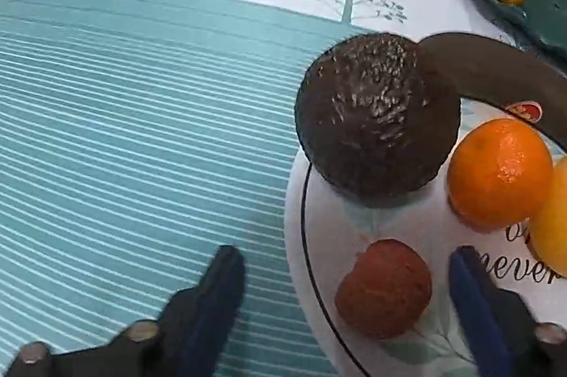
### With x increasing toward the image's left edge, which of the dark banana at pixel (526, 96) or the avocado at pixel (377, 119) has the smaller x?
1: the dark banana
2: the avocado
1

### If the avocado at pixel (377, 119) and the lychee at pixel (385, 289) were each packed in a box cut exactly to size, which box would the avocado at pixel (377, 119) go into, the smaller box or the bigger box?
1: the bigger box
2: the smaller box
1

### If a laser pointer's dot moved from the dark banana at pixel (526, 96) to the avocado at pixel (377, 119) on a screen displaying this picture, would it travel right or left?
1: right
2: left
2

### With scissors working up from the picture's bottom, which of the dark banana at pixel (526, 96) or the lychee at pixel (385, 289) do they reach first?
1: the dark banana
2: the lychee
2

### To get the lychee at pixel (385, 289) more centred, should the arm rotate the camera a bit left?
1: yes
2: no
2

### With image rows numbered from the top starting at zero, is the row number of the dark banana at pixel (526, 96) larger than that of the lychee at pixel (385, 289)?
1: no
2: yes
1

